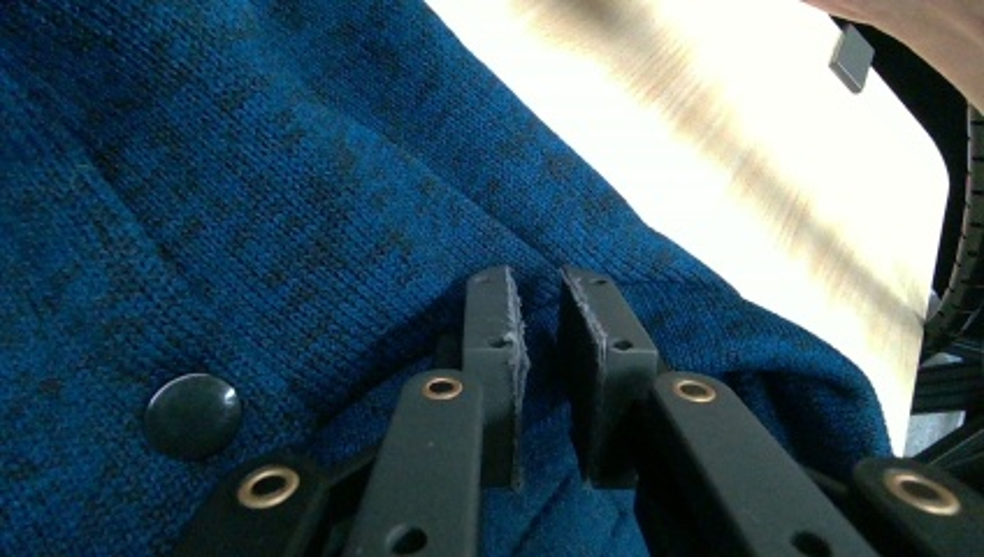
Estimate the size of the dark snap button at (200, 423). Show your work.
Real span ≈ 1.3 cm
Edges: (163, 386), (223, 447)
Apparent span = √((223 − 163)² + (447 − 386)²) = 86 px
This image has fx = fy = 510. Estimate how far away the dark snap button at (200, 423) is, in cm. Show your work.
Distance from the camera = focal length × real span / apparent span = 510 × 1.3 / 86 = 7.7 cm
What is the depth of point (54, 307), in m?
0.08
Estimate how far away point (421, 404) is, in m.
0.07
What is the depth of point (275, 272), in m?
0.09
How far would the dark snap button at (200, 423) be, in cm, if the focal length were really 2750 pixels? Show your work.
Distance from the camera = focal length × real span / apparent span = 2750 × 1.3 / 86 = 41.6 cm
